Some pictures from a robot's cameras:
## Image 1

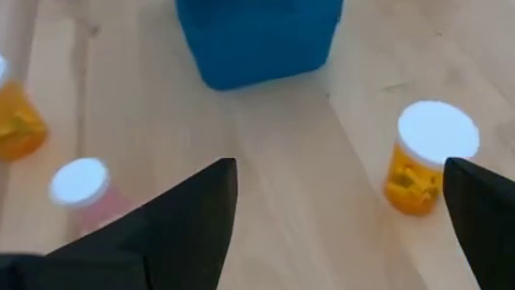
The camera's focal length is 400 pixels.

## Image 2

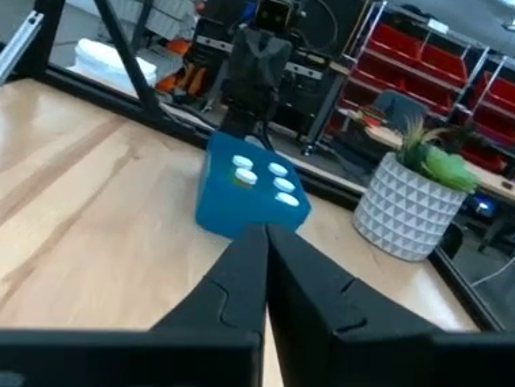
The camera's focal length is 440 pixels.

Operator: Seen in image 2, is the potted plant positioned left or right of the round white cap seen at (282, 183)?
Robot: right
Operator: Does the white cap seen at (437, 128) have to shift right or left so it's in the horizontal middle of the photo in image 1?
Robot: left
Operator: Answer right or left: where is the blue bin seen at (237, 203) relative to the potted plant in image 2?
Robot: left
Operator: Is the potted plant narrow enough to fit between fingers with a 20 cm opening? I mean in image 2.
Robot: yes
